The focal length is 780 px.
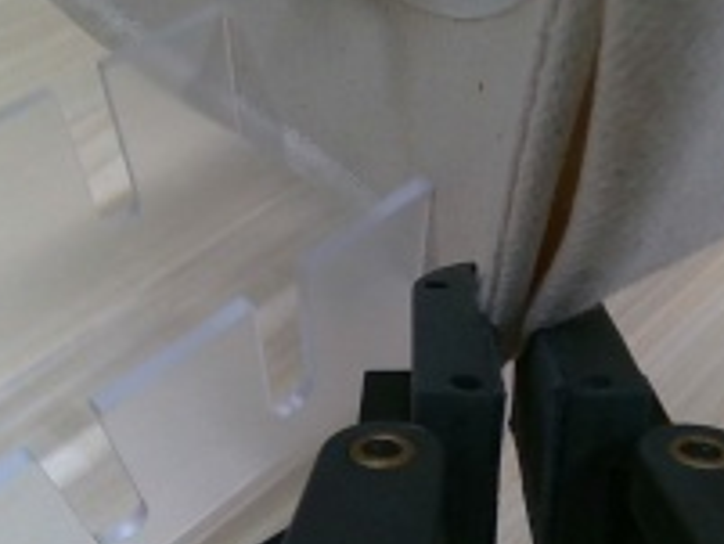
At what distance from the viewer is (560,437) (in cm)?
8.3

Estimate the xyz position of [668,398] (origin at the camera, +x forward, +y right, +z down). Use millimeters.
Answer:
(191, 78, 32)

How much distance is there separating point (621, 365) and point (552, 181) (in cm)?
2.3

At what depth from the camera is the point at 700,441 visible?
0.074 metres

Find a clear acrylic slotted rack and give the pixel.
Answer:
(41, 351)

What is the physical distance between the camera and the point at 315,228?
22.1 centimetres

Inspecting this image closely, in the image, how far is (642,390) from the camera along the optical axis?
0.081 meters

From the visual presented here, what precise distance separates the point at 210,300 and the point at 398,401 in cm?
12.1

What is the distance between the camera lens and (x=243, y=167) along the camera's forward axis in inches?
8.79

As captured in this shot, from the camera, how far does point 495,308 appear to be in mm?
102

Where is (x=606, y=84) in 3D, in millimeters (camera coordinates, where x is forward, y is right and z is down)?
(78, 25, -19)

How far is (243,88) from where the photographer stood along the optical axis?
0.200 m

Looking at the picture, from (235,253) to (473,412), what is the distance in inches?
5.62

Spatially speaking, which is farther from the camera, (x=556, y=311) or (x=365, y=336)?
(x=365, y=336)

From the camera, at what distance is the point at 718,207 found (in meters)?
0.097

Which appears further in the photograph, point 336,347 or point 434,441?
point 336,347

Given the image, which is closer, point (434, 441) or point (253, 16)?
point (434, 441)

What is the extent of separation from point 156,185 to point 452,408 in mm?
146
